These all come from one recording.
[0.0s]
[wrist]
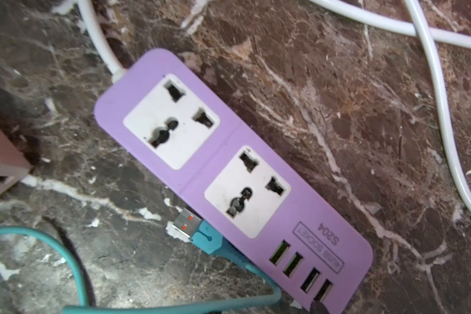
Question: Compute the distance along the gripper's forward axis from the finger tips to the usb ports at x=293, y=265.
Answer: 0.027 m.

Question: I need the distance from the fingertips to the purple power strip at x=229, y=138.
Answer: 0.078 m.

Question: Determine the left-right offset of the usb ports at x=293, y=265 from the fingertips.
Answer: Right by 0.015 m.

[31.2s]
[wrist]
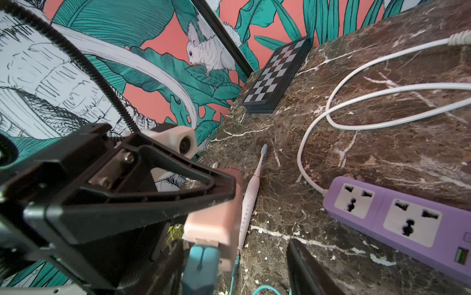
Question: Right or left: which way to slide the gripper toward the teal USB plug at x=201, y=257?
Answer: Left.

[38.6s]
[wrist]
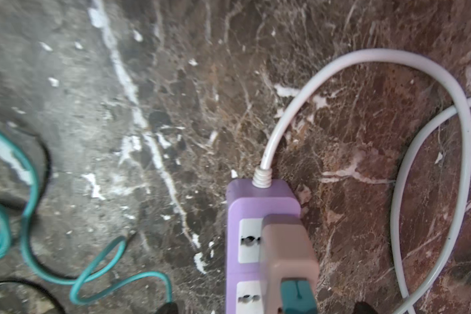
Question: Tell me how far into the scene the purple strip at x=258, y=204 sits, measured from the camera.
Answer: 0.145 m.

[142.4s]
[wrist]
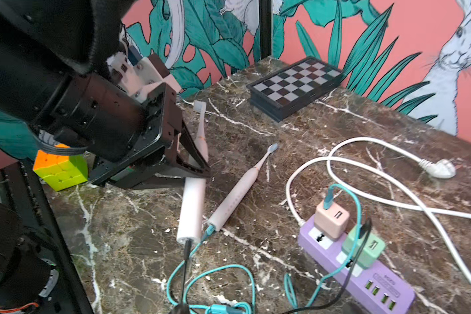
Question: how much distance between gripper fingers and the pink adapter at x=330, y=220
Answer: 0.216 m.

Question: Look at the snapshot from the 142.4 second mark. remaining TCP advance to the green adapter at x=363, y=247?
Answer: 0.148 m.

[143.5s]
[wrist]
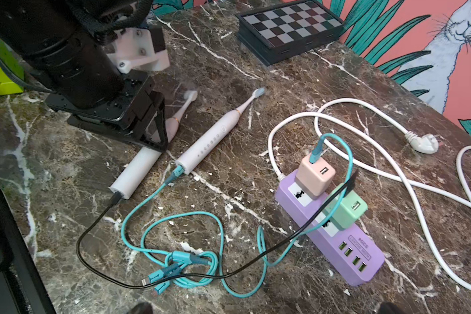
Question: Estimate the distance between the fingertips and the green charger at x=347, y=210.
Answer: 0.186 m.

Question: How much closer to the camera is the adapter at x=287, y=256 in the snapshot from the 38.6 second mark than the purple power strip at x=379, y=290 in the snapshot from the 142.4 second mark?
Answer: 0.170 m.

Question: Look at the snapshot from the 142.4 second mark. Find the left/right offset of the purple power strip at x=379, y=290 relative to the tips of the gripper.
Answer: Right by 0.143 m.

